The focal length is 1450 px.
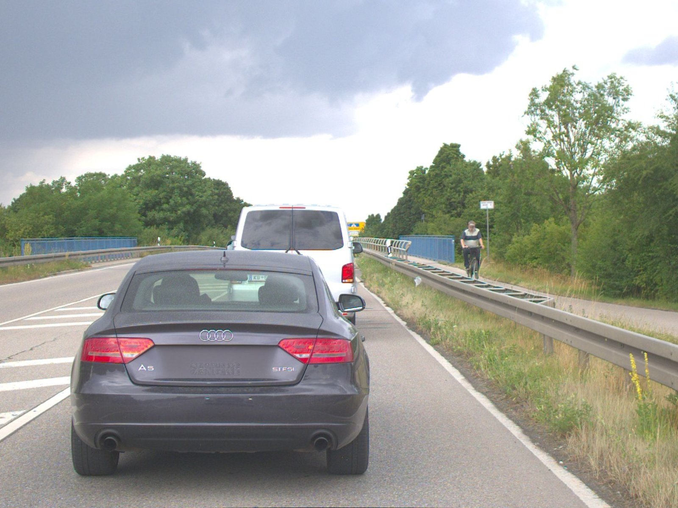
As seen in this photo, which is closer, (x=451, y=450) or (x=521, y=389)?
(x=451, y=450)

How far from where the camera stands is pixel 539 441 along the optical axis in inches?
422

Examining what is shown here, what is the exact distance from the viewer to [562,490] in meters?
8.71

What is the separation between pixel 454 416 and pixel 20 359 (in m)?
7.09

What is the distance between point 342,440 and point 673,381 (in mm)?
2932

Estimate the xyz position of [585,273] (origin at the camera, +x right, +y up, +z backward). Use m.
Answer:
(7.36, -0.57, -43.36)

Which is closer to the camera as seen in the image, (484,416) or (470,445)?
(470,445)

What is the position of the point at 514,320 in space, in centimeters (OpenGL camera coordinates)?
(254, -95, -2105)

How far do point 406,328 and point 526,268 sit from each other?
26.0m

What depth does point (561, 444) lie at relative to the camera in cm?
1053

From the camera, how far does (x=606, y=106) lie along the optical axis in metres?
44.1

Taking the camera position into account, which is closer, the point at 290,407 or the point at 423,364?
the point at 290,407

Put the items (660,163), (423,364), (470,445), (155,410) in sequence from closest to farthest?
(155,410) < (470,445) < (423,364) < (660,163)

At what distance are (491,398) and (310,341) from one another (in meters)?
5.94

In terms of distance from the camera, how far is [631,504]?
803 cm

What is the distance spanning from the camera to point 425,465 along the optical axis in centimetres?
968

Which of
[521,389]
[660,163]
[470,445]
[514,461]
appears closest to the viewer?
[514,461]

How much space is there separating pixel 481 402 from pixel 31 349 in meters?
7.65

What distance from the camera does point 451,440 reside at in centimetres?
1086

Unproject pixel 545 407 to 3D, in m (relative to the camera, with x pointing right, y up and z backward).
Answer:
(1.64, -1.21, -11.55)

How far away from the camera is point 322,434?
26.3 ft

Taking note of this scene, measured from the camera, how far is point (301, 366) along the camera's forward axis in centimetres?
806

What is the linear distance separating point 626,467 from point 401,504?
153cm
